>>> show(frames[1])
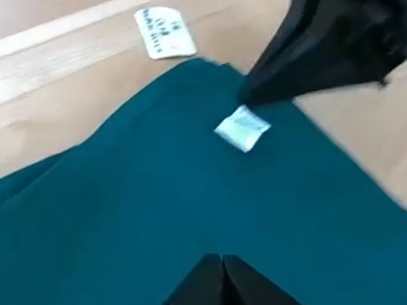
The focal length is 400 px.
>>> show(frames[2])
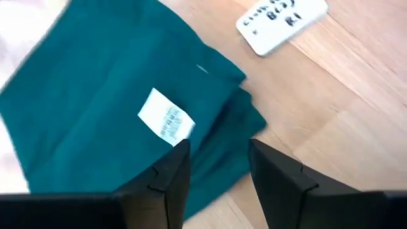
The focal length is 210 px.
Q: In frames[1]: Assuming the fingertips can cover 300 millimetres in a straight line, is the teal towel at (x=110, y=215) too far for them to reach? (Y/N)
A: N
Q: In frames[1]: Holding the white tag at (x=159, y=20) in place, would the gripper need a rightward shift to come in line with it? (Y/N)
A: N
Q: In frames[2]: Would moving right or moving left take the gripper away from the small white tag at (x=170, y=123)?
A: right
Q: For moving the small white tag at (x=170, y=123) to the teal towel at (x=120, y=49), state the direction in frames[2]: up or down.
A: up
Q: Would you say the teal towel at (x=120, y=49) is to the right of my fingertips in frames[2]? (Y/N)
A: N
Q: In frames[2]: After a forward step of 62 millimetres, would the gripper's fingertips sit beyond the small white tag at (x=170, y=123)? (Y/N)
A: Y
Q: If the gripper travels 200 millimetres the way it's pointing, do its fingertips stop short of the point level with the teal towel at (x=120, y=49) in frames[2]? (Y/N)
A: N
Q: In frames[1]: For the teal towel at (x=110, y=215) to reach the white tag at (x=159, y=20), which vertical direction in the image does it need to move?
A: up
